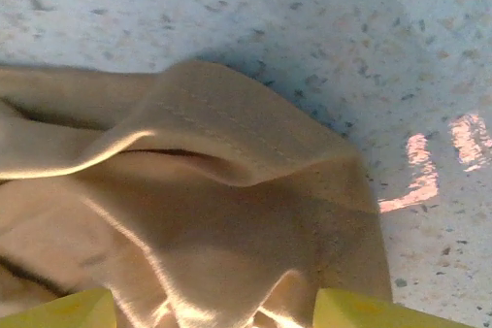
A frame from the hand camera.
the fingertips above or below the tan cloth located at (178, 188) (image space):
below
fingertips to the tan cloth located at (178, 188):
3.6 cm
